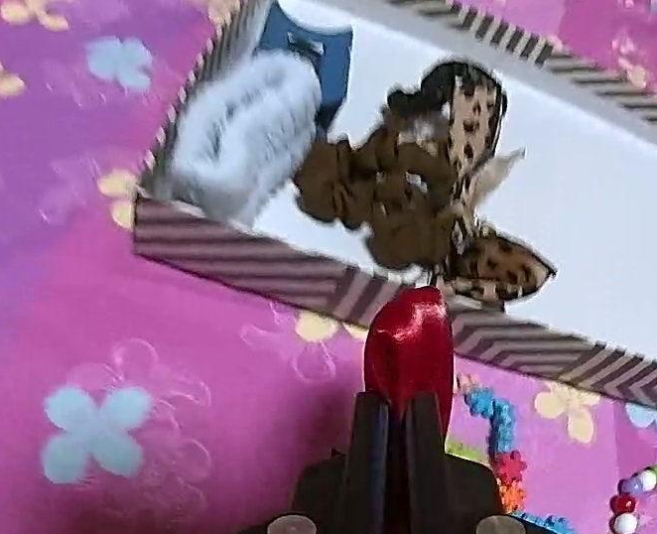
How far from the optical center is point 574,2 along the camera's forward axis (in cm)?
46.9

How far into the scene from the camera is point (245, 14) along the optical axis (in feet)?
0.95

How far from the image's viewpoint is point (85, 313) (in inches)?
8.26

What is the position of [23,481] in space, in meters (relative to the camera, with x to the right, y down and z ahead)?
(-0.099, 0.068, 0.169)

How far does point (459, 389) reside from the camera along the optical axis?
235 millimetres

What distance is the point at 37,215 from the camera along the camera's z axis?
0.23 m

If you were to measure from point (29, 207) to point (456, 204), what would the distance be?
18.2 centimetres

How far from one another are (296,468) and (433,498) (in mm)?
120

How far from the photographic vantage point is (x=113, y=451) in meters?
0.18

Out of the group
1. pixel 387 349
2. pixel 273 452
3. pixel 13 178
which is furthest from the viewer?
pixel 13 178

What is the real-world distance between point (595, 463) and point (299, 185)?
0.574ft

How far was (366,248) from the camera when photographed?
260 mm

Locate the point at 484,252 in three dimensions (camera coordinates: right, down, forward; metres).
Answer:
(0.057, -0.005, 0.220)

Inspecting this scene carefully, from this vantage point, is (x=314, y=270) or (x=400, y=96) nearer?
(x=314, y=270)

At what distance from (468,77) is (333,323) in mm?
141

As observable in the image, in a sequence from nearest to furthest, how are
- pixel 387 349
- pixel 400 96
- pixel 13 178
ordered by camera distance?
pixel 387 349 → pixel 13 178 → pixel 400 96

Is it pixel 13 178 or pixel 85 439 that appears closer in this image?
pixel 85 439

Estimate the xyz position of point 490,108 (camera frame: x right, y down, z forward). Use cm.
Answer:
(7.7, -7.6, 27.9)

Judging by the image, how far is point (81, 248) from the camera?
0.733ft

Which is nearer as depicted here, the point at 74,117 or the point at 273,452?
the point at 273,452

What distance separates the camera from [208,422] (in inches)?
7.89

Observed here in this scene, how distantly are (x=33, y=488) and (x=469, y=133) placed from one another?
0.785ft

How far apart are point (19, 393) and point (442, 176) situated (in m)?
0.19
